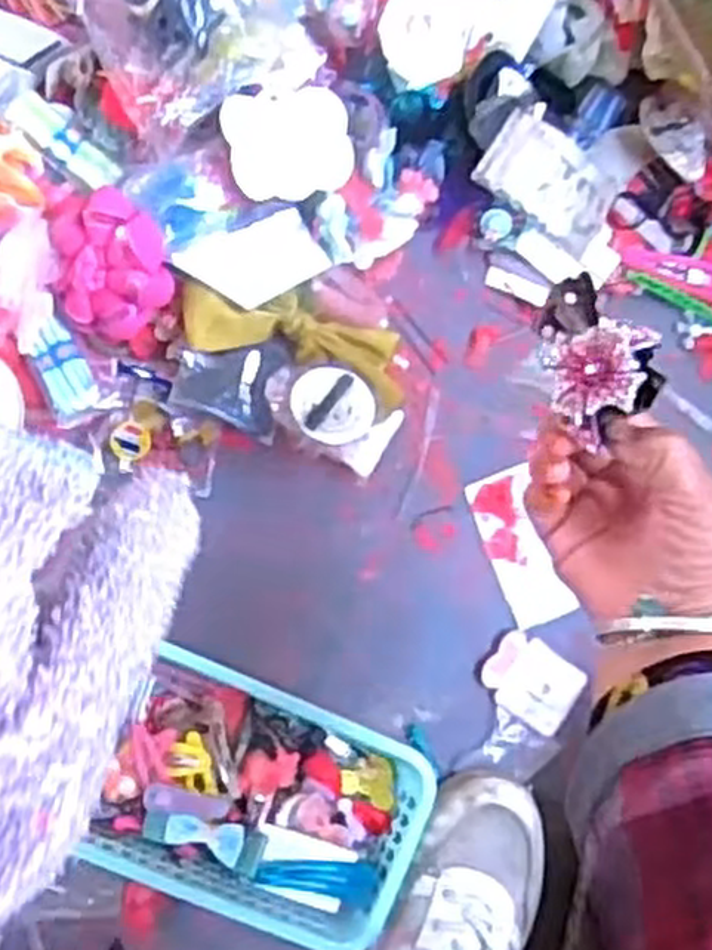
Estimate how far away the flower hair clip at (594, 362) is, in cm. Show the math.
Edges: (588, 274), (589, 451)
True size: about 7.6 cm
Size in the image = sqrt((589 - 588)^2 + (451 - 274)^2) = 177 px
Focal length: about 1070 px
Depth = focal length * true size / size in the image = 1070 * 7.6 / 177 = 45.9 cm
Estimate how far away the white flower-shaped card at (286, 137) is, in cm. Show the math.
Edges: (224, 141), (352, 141)
True size: about 7.7 cm
Size in the image = 352 - 224 = 128 px
Depth = focal length * true size / size in the image = 1070 * 7.7 / 128 = 64.4 cm
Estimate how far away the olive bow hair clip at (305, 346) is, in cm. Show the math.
Edges: (179, 299), (394, 368)
True size: about 13.7 cm
Size in the image = sqrt((394 - 179)^2 + (368 - 299)^2) = 226 px
Depth = focal length * true size / size in the image = 1070 * 13.7 / 226 = 64.9 cm
